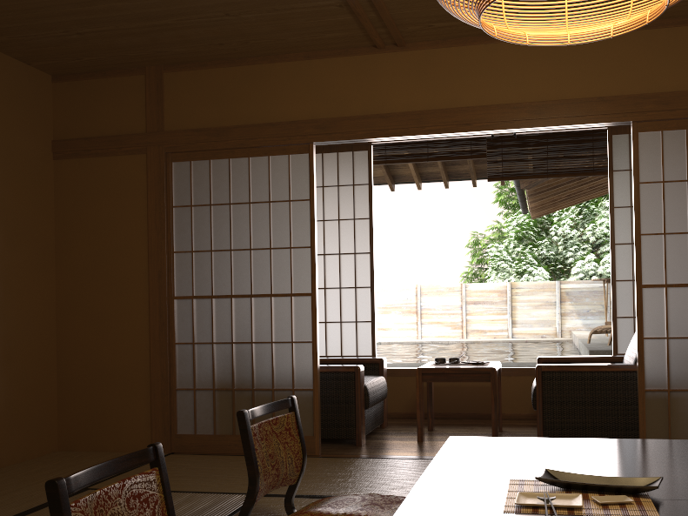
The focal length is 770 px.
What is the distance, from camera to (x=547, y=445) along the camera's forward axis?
2960 millimetres

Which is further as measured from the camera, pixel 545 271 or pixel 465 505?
pixel 545 271

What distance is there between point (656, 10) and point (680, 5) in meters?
2.35

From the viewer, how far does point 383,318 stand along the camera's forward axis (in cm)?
1257

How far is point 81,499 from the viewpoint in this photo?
5.92 ft

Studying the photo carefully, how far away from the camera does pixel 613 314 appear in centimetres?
590

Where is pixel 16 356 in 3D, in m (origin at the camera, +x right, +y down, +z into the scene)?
(-2.01, 0.61, 4.83)

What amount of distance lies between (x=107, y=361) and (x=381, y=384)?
188cm

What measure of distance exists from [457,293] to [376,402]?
23.5ft

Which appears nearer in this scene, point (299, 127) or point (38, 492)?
point (38, 492)

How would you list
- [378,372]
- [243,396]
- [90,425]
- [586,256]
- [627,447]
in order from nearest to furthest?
[627,447] → [90,425] → [378,372] → [243,396] → [586,256]

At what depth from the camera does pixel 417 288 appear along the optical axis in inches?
489

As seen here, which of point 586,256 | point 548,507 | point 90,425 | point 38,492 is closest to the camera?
point 548,507

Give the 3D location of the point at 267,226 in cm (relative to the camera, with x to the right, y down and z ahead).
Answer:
(-93, -38, 949)

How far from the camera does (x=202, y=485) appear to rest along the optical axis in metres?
4.00

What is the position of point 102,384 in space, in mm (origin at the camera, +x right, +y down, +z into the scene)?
(-1583, 829, 5111)

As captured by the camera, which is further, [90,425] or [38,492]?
[90,425]

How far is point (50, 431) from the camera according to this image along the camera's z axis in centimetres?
510

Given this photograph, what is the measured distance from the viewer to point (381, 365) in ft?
18.9

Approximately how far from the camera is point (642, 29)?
436cm

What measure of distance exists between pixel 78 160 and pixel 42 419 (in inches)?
67.3

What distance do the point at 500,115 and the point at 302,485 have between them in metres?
2.38

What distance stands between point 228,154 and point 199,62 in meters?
0.62
